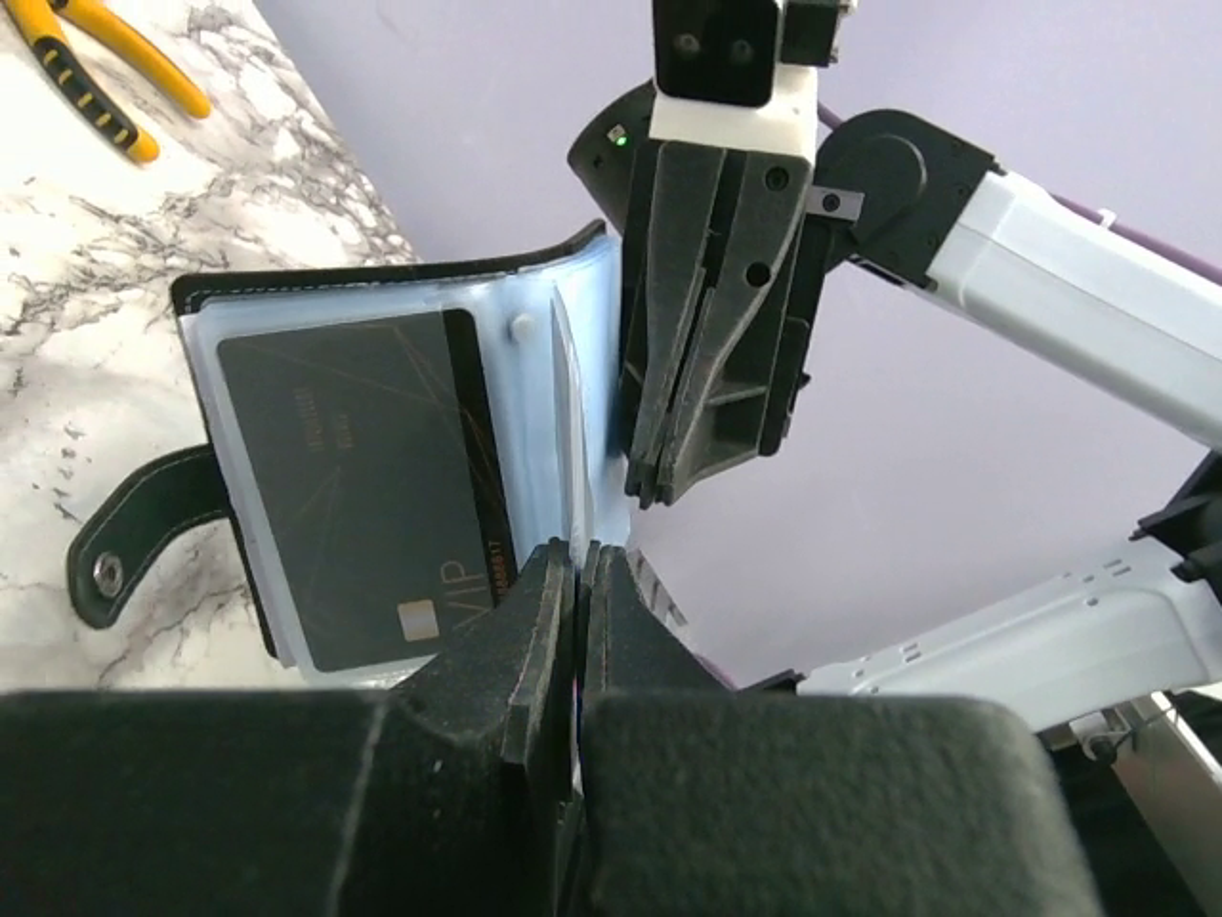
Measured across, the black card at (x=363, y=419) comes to 0.05 metres.
